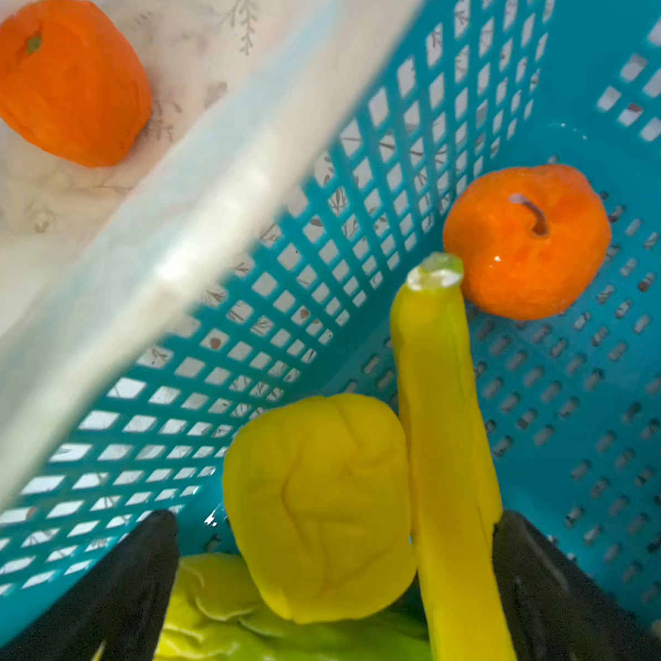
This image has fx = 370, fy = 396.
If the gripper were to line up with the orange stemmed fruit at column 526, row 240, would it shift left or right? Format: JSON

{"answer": "right"}

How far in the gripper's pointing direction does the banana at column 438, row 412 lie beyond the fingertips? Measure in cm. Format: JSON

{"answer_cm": 3.3}

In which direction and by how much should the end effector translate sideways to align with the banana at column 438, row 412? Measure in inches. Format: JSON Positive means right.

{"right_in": 1.4}

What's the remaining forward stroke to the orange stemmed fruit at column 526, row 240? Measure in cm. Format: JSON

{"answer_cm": 6.3}

